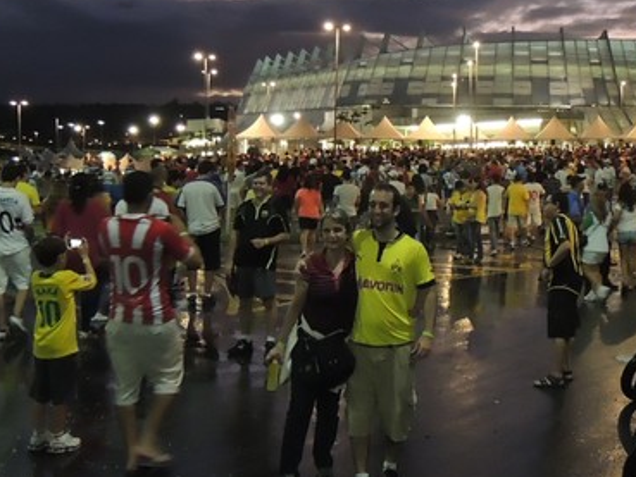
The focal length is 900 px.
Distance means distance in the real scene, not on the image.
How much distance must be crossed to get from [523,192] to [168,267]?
39.3 feet

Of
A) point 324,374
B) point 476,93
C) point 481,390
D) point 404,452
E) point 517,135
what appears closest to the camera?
point 324,374

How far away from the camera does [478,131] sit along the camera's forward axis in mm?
52010

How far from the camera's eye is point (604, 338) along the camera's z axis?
9709mm

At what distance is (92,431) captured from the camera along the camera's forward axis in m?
6.63

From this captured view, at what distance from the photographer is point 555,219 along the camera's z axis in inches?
317

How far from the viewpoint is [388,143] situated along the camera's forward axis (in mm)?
51290

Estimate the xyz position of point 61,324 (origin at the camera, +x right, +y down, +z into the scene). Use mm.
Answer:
(-1715, 574, 6208)

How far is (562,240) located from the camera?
307 inches

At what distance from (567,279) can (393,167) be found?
14378 mm

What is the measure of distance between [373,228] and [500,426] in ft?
7.35

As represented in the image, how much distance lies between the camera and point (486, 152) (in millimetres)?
37827

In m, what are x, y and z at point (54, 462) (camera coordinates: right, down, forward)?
(-1.69, 1.44, 5.99)

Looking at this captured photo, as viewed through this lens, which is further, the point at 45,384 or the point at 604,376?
the point at 604,376

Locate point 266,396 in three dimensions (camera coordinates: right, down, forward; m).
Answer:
(-0.42, 1.30, 7.47)

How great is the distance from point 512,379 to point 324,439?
3124mm

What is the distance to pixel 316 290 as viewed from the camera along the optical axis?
518 centimetres

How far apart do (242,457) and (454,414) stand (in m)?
1.82

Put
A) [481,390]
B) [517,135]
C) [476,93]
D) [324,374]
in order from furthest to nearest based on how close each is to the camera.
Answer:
1. [476,93]
2. [517,135]
3. [481,390]
4. [324,374]

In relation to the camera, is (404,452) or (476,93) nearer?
(404,452)

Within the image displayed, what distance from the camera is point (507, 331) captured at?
1006 centimetres

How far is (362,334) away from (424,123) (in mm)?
39124

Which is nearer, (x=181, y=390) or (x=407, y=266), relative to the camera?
(x=407, y=266)
